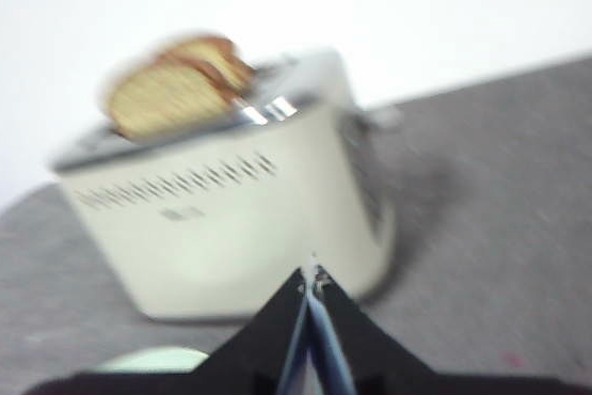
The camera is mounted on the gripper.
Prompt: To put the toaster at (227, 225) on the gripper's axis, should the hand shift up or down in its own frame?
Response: down

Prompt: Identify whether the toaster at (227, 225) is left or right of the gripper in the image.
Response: left

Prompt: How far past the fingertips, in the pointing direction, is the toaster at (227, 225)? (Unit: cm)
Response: 20.9 cm

